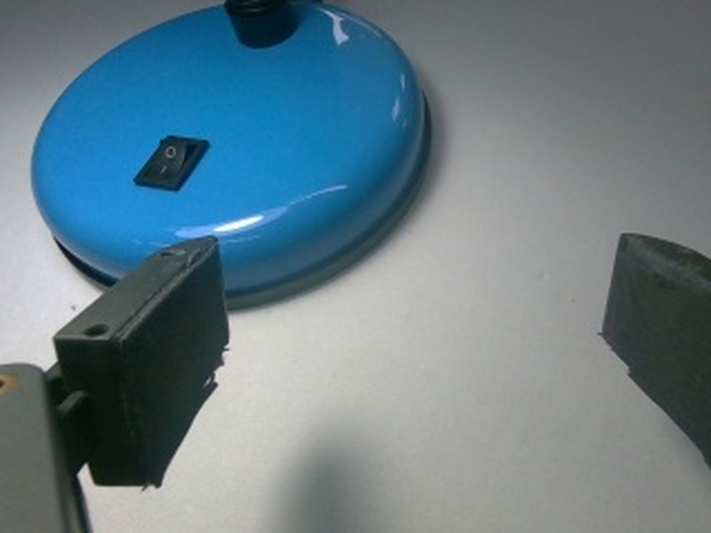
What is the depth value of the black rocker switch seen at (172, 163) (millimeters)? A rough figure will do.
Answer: 151
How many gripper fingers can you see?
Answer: Two gripper fingers are visible.
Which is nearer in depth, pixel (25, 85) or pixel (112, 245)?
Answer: pixel (112, 245)
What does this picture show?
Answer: A glossy blue round base with a black rocker switch and a black stem sits on a pale surface, with the dark fingers of an open gripper in the foreground.
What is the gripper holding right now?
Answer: The gripper isn't holding anything; its fingers are open with nothing between them.
